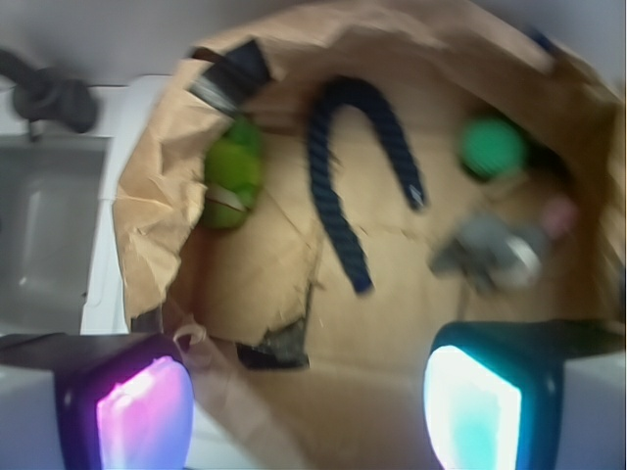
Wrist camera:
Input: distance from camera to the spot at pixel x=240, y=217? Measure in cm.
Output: ~22.6 cm
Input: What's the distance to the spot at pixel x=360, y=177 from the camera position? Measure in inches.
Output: ~9.4 in
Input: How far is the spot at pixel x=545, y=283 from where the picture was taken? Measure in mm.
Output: ~209 mm
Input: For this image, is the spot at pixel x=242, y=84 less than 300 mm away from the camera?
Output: Yes
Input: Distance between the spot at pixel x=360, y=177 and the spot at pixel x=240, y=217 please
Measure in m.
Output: ~0.092 m
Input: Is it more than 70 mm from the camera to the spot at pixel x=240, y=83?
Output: Yes
